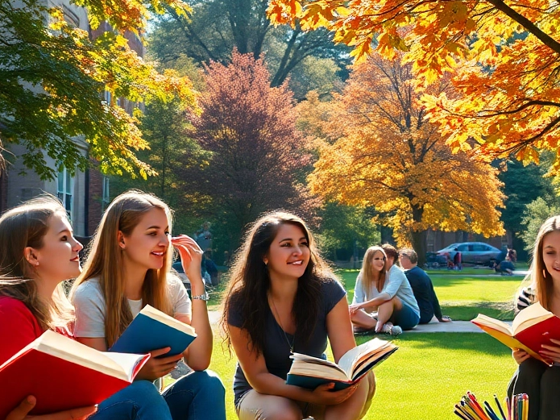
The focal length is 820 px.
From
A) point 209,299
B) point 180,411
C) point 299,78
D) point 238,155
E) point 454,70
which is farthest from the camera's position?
point 299,78

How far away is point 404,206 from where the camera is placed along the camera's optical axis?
1120 inches

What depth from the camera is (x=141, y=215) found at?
4.55 meters

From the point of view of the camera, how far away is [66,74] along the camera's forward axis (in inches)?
540

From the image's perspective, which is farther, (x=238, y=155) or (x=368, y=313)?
(x=238, y=155)

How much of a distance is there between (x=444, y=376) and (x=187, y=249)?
14.8 ft

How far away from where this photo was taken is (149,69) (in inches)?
621

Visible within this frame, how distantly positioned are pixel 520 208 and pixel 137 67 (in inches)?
1482

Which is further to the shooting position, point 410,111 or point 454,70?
point 410,111

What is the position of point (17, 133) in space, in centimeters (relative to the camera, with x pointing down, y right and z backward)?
(-124, -423, -1356)

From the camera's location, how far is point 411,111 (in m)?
29.3

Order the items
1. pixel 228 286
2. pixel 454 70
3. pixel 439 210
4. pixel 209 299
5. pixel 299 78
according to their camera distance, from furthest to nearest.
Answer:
pixel 299 78 → pixel 439 210 → pixel 209 299 → pixel 454 70 → pixel 228 286

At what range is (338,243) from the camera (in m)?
40.4

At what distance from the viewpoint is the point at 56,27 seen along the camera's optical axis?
51.3ft

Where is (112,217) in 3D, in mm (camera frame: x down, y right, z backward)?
(39, -919, -4591)

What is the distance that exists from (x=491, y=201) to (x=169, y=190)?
1340cm

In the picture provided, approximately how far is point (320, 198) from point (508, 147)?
25015 millimetres

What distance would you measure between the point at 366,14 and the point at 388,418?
4.05 metres

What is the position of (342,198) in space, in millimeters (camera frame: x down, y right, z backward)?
(-387, 2127, -27934)

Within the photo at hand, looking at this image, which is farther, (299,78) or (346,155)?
(299,78)

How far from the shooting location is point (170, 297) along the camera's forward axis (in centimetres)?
485

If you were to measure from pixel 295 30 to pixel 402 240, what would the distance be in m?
20.0

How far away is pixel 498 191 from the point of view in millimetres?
27302
